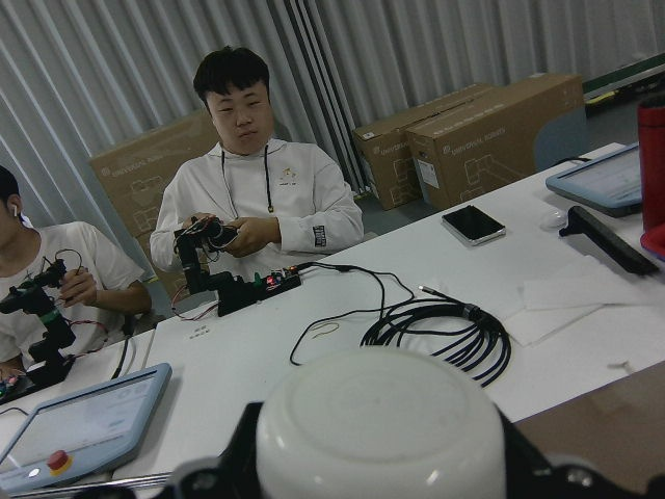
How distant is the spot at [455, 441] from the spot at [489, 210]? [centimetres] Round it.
Approx. 105 cm
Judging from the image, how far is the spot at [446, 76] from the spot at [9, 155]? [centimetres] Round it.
Approx. 284 cm
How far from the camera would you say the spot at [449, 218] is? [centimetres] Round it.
Approx. 110 cm
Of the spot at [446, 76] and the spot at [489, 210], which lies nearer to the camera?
The spot at [489, 210]
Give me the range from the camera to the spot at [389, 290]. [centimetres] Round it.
Approx. 94 cm
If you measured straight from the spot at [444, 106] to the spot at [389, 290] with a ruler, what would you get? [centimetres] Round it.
Approx. 238 cm
